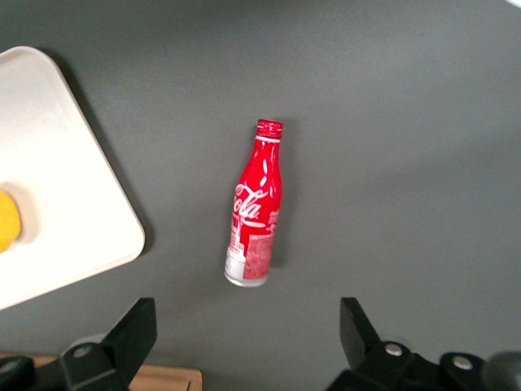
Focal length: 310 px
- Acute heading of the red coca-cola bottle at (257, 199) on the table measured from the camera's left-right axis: 82°
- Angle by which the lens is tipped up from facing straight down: 15°
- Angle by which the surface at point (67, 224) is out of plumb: 90°
